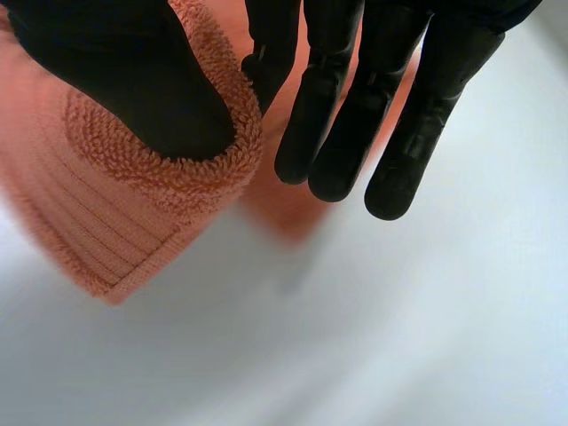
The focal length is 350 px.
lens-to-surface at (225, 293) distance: 197 mm
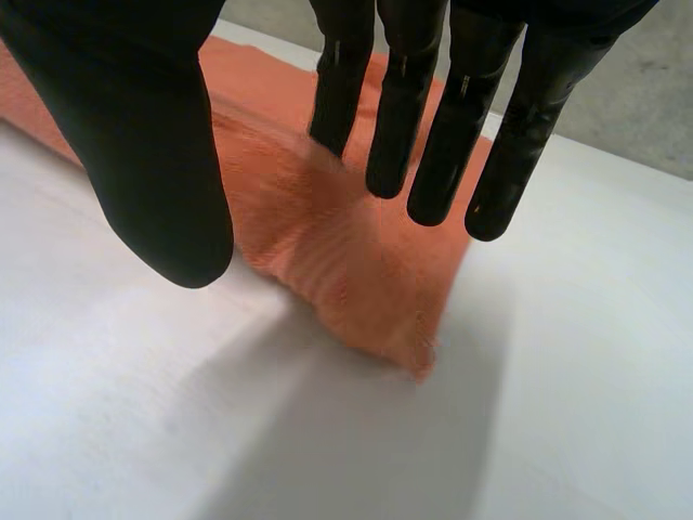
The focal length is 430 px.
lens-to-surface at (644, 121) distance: 530 mm
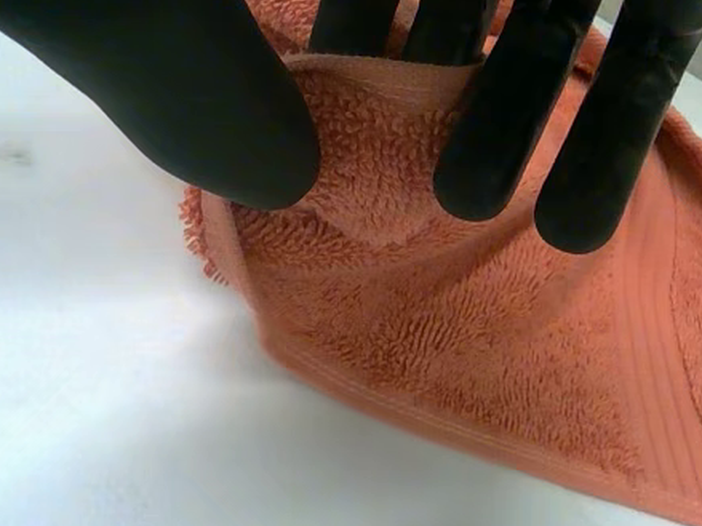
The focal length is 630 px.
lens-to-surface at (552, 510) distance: 177 mm
